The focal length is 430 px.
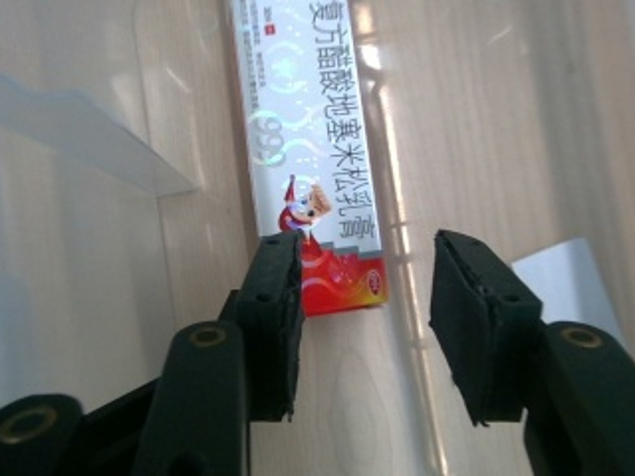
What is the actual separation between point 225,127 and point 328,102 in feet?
0.15

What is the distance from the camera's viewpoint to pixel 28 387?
0.16 m

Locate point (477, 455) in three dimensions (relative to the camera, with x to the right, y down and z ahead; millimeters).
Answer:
(62, 85, 165)

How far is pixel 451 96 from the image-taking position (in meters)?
0.17

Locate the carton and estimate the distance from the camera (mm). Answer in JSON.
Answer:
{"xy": [314, 149], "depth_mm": 140}

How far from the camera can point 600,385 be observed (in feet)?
0.19

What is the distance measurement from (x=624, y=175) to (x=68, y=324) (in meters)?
0.23

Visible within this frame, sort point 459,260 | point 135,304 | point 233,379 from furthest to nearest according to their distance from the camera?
point 135,304 → point 459,260 → point 233,379

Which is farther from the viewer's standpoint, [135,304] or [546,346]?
[135,304]

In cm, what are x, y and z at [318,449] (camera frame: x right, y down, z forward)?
(0.1, 8.0, 16.2)

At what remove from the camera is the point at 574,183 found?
172 mm

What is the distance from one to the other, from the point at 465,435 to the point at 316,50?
0.15 metres

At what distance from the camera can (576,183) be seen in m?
0.17

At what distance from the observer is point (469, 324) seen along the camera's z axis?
8.2cm

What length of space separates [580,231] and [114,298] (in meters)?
0.18

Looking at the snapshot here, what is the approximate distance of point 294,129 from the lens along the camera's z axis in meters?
0.14

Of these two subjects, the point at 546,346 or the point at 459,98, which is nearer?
the point at 546,346

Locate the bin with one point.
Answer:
(52, 127)

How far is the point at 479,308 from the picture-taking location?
7.8cm
